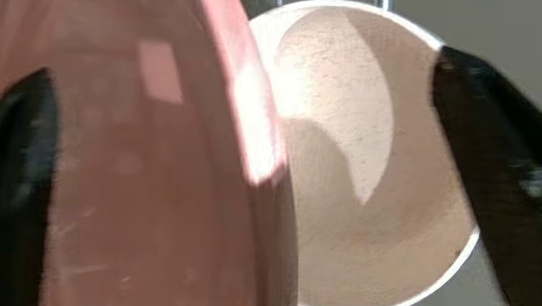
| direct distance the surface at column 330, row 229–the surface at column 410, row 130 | 5 cm. |
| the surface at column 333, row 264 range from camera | 26 cm. |
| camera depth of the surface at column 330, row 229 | 27 cm. |
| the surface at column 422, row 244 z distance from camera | 24 cm. |
